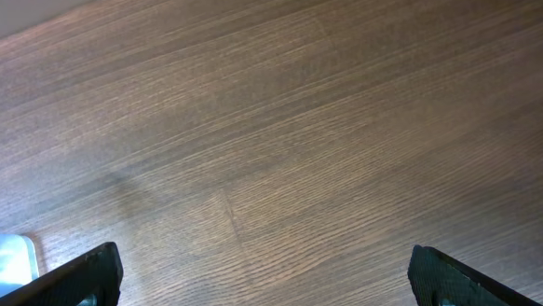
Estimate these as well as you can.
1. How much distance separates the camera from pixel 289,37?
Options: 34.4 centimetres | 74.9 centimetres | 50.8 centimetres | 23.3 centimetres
34.4 centimetres
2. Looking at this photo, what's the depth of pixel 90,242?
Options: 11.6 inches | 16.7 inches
11.6 inches
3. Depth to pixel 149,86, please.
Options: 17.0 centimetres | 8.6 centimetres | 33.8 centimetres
33.8 centimetres
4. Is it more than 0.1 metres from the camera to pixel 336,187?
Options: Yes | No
Yes
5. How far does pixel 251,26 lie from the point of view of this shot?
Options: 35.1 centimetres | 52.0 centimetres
35.1 centimetres
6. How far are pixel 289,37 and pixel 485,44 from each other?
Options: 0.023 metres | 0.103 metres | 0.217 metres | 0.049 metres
0.217 metres
